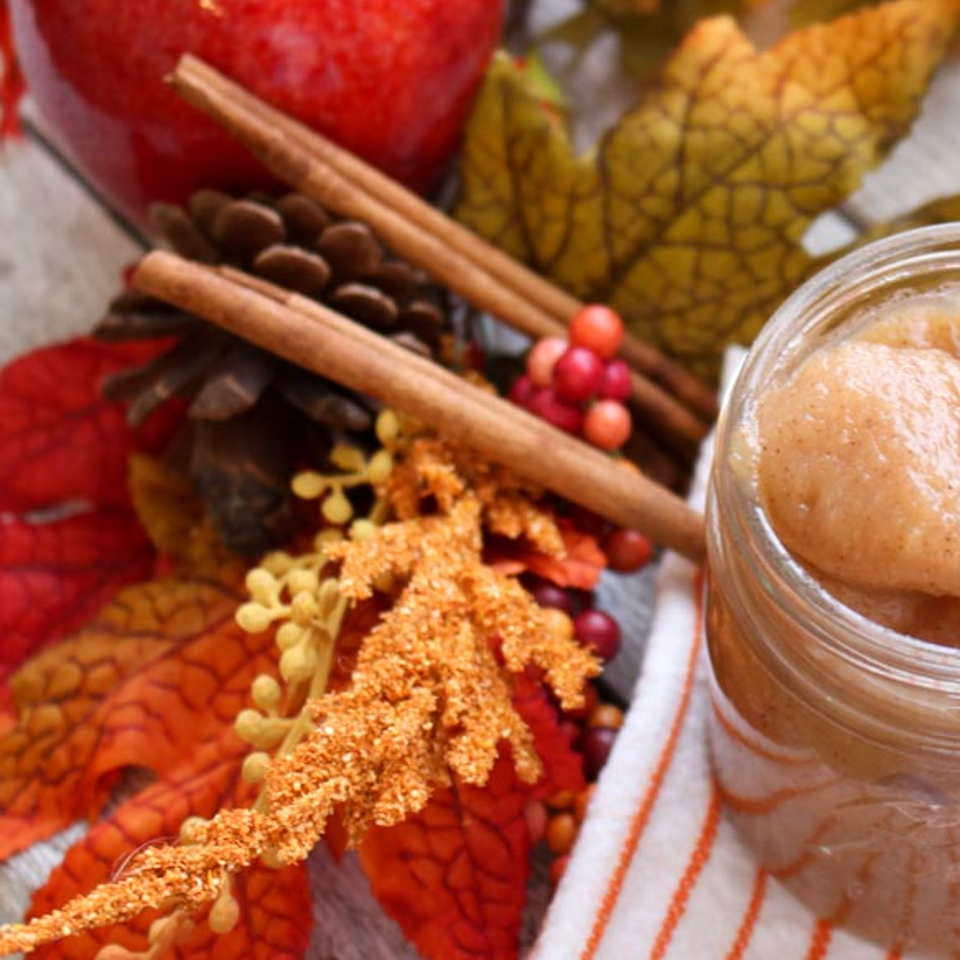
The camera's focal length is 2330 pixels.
How much farther from the viewer is the cinnamon stick located at column 425, row 394 than the jar rim located at column 954, row 662, in cm? Number only.
6.0
Tell me if the berry cluster located at column 578, row 722 is nearer to the camera than 20cm.
No
If I'm looking through this camera, how far away is the pine cone, in cm? Number only.
36.6
